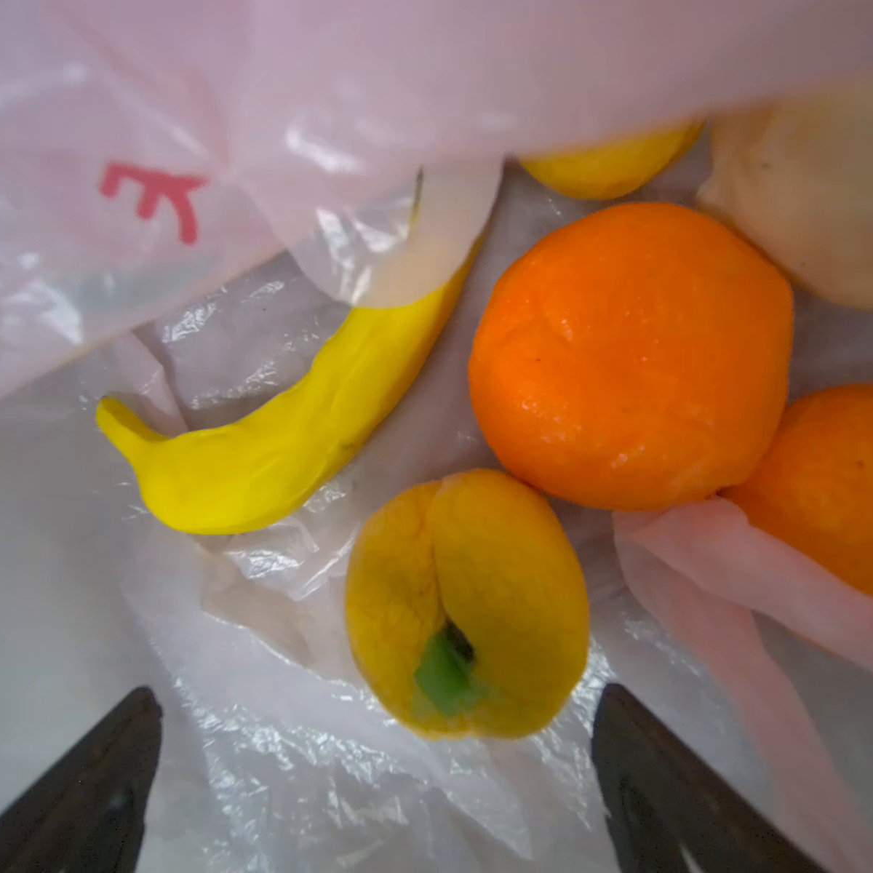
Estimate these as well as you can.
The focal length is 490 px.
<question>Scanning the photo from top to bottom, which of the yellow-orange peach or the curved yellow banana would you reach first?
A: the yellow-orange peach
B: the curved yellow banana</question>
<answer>B</answer>
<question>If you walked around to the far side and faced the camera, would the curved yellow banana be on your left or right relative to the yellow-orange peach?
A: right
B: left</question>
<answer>A</answer>
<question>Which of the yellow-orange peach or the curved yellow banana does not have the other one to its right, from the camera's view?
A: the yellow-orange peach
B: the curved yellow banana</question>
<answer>A</answer>
